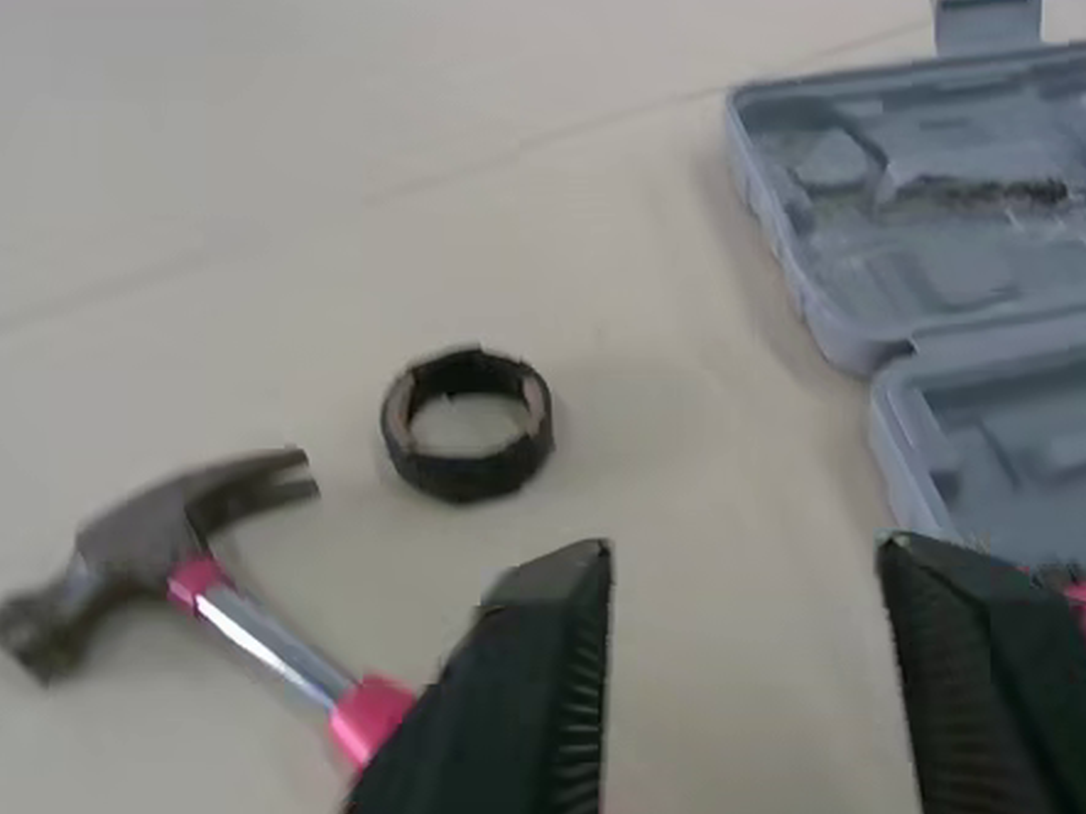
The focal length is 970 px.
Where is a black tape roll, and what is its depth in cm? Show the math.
Location: (467, 371)
Edge pixels: (381, 425), (552, 425)
Apparent size = 552 − 381 = 171 px
Physical size ≈ 4.3 cm
Distance = focal length × physical size ÷ apparent size = 970 × 4.3 ÷ 171 = 24.4 cm
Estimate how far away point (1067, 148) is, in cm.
33.0
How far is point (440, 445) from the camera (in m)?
0.26
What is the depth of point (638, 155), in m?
0.34
